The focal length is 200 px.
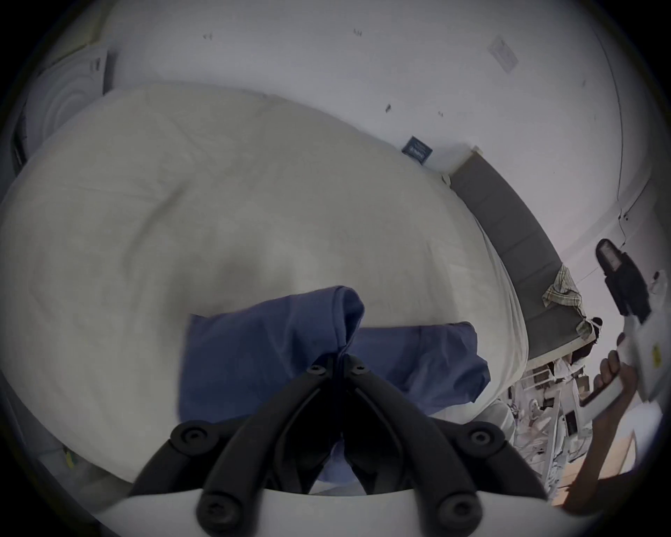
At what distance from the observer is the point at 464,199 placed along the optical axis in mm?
933

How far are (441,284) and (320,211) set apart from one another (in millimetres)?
324

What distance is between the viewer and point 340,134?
25.22 inches

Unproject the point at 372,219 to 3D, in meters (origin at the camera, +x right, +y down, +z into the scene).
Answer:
(0.078, -0.106, 0.416)

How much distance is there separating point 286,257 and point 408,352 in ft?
0.733

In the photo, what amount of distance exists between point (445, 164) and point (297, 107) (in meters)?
0.984

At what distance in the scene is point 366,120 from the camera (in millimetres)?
848

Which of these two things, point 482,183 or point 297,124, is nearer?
point 297,124

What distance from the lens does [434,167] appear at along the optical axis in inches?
43.44

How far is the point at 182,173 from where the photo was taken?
0.795 ft

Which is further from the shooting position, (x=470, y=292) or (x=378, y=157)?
(x=378, y=157)

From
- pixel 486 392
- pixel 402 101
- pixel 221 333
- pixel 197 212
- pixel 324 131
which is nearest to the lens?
pixel 221 333

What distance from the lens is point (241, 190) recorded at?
287 mm

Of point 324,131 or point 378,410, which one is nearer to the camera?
point 378,410

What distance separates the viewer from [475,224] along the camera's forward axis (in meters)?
0.803

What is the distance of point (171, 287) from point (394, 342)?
300 mm

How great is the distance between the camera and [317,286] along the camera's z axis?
275 millimetres

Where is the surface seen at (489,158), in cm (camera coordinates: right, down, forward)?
(108.5, -78.4, 99.0)

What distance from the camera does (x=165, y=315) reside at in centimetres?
15.8

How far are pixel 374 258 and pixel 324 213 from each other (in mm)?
123

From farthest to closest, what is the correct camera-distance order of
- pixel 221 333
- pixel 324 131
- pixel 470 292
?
pixel 324 131 → pixel 470 292 → pixel 221 333

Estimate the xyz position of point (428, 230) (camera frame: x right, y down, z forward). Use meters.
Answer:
(0.267, -0.111, 0.528)

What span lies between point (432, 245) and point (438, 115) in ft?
2.953
